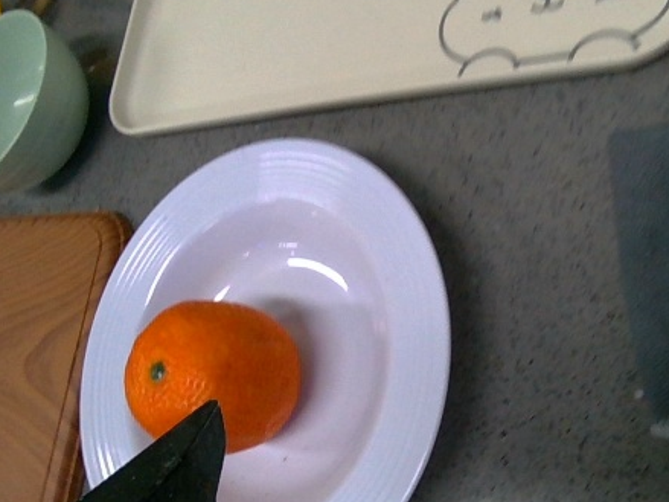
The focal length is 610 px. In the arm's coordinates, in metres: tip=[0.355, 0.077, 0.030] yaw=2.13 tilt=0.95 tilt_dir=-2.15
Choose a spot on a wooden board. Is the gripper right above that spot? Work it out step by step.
Wooden board: at (12, 287)
Where the gripper would land: (634, 450)
Offset right in the image ≈ -0.395 m
Offset up in the image ≈ 0.107 m
Image right, in the arm's axes = (cos(yaw), sin(yaw)) = (cos(2.13), sin(2.13)) = (-0.531, 0.848)
Image up, in the arm's axes = (-sin(yaw), cos(yaw)) = (-0.848, -0.531)
Move = offset right × image right + offset up × image up = -0.395 × (-0.531, 0.848) + 0.107 × (-0.848, -0.531) = (0.119, -0.392) m
Goal = tip + move = (0.355, 0.077) + (0.119, -0.392) = (0.474, -0.315) m
Length of the move = √(0.119² + (-0.392)²) = 0.410 m
Lined up (within 0.02 m)? 0.410 ≥ 0.02, so no
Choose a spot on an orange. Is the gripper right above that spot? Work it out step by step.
Orange: at (203, 350)
Where the gripper would land: (634, 450)
Offset right in the image ≈ -0.155 m
Offset up in the image ≈ 0.038 m
Image right, in the arm's axes = (cos(yaw), sin(yaw)) = (cos(2.13), sin(2.13)) = (-0.531, 0.848)
Image up, in the arm's axes = (-sin(yaw), cos(yaw)) = (-0.848, -0.531)
Move = offset right × image right + offset up × image up = -0.155 × (-0.531, 0.848) + 0.038 × (-0.848, -0.531) = (0.050, -0.152) m
Goal = tip + move = (0.355, 0.077) + (0.050, -0.152) = (0.405, -0.075) m
Length of the move = √(0.050² + (-0.152)²) = 0.160 m
Lined up (within 0.02 m)? 0.160 ≥ 0.02, so no
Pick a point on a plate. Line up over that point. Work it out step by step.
Plate: at (291, 228)
Where the gripper would land: (634, 450)
Offset right in the image ≈ -0.156 m
Offset up in the image ≈ 0.111 m
Image right, in the arm's axes = (cos(yaw), sin(yaw)) = (cos(2.13), sin(2.13)) = (-0.531, 0.848)
Image up, in the arm's axes = (-sin(yaw), cos(yaw)) = (-0.848, -0.531)
Move = offset right × image right + offset up × image up = -0.156 × (-0.531, 0.848) + 0.111 × (-0.848, -0.531) = (-0.011, -0.191) m
Goal = tip + move = (0.355, 0.077) + (-0.011, -0.191) = (0.344, -0.114) m
Length of the move = √((-0.011)² + (-0.191)²) = 0.191 m
Lined up to begin with (within 0.02 m)? 0.191 ≥ 0.02, so no
